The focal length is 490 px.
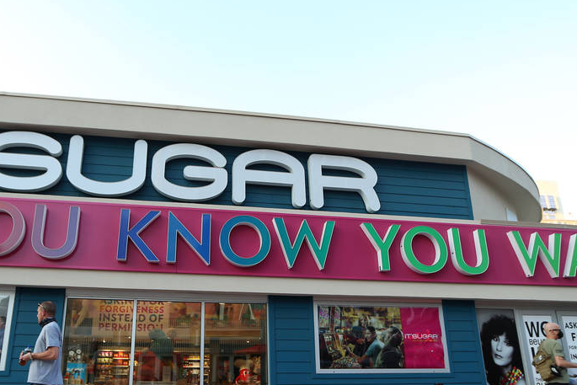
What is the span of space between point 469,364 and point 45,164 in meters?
8.06

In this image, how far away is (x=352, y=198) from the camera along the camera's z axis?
932cm

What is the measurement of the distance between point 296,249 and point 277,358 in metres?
1.81

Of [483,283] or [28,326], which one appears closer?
[28,326]

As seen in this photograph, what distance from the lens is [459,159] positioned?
33.0 ft

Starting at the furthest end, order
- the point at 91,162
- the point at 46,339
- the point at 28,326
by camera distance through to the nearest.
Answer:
the point at 91,162 > the point at 28,326 > the point at 46,339

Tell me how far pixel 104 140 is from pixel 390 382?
6.46 meters

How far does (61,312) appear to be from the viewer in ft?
23.5

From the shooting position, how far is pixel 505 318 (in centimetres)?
931

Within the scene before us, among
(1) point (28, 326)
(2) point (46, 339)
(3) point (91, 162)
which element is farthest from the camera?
(3) point (91, 162)

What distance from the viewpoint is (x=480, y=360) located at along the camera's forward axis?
8.76m

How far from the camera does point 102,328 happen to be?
24.2 ft

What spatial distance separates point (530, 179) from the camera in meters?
12.4

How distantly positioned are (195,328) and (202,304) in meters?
0.40

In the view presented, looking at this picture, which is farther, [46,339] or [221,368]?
[221,368]

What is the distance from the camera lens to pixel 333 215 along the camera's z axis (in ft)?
27.7

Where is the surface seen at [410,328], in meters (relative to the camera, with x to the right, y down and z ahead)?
(2.11, 2.39, 8.60)

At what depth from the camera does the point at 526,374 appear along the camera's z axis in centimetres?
896

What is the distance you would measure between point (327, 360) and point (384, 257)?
6.54ft

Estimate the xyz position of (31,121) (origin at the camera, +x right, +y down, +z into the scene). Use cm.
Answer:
(-435, -120, 792)

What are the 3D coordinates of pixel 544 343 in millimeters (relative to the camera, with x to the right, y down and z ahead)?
(3284, 1967, 6512)

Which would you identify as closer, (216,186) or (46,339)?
(46,339)

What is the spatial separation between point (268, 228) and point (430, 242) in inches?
117
